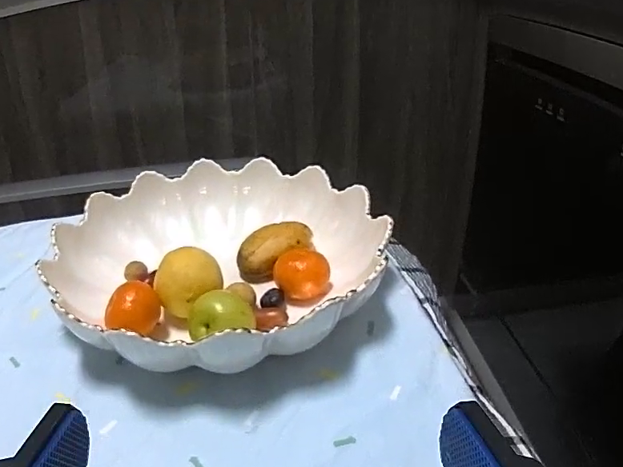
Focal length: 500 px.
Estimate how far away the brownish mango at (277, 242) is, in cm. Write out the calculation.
Actual span: about 7.3 cm
Edges: (239, 272), (303, 223)
Apparent span = sqrt((303 - 239)^2 + (272 - 223)^2) = 81 px
Depth = focal length * actual span / apparent span = 500 * 7.3 / 81 = 45.1 cm
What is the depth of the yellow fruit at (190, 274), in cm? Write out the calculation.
Actual span: about 5.3 cm
Edges: (161, 301), (212, 255)
Apparent span = sqrt((212 - 161)^2 + (301 - 255)^2) = 69 px
Depth = focal length * actual span / apparent span = 500 * 5.3 / 69 = 38.4 cm
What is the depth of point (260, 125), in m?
0.813
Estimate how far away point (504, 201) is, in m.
0.755
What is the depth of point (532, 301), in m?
0.701
